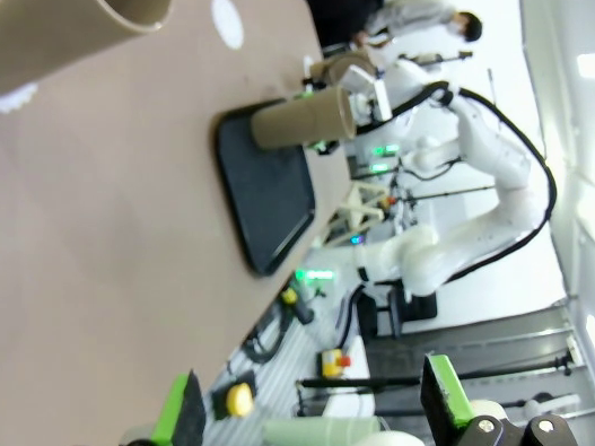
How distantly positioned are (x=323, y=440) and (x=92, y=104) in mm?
805

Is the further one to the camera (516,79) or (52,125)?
(516,79)

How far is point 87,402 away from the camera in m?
0.307

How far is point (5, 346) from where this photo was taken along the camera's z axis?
0.795ft

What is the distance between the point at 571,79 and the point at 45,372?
4.505 m

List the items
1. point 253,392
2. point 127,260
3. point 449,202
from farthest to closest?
point 449,202 > point 253,392 > point 127,260

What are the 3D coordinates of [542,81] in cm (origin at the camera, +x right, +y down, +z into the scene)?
(256.8, -146.0, 359.0)

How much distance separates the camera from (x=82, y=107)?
0.342 m

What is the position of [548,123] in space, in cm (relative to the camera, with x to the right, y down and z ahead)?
(272.8, -107.0, 380.6)

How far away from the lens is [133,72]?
0.413m

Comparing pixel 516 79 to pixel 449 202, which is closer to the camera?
pixel 449 202

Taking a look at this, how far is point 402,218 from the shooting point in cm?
277.1

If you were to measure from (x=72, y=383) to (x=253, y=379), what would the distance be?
23.45 inches

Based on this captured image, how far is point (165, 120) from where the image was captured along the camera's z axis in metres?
0.463

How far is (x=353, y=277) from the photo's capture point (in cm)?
119.8

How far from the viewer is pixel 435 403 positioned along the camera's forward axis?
0.108 meters

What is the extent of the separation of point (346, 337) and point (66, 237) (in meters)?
1.195

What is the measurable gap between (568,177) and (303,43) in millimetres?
4214

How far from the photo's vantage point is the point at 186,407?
112 millimetres

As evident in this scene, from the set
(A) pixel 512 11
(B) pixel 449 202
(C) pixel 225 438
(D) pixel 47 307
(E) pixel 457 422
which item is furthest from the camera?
(A) pixel 512 11

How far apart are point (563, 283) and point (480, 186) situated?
245.8cm

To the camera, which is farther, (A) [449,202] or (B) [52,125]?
(A) [449,202]

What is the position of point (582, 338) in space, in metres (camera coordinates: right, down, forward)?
(3.142, 1.250, 3.640)
